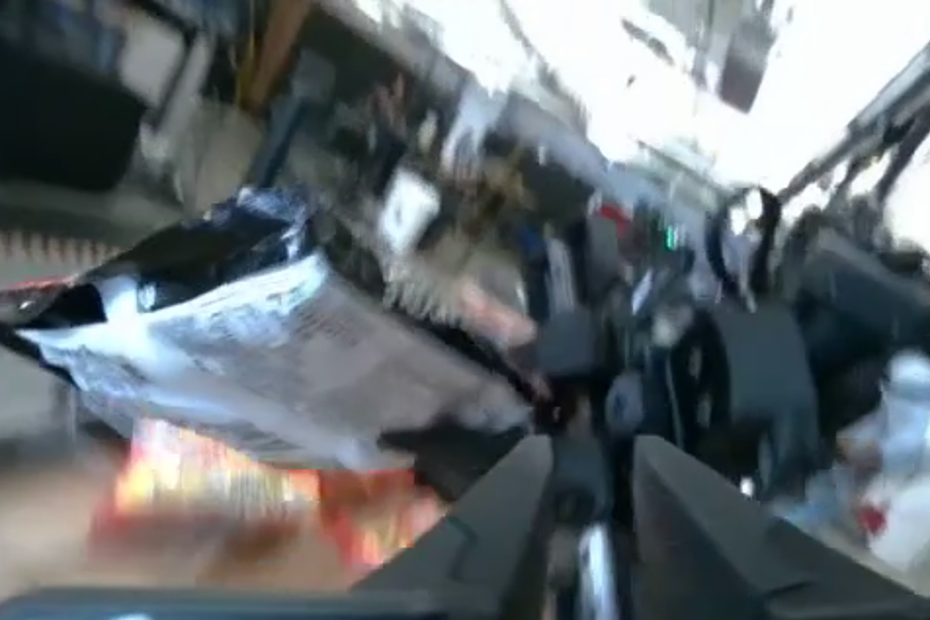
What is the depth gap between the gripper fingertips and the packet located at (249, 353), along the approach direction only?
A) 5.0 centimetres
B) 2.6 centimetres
A
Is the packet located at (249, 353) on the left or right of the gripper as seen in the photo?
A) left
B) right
A
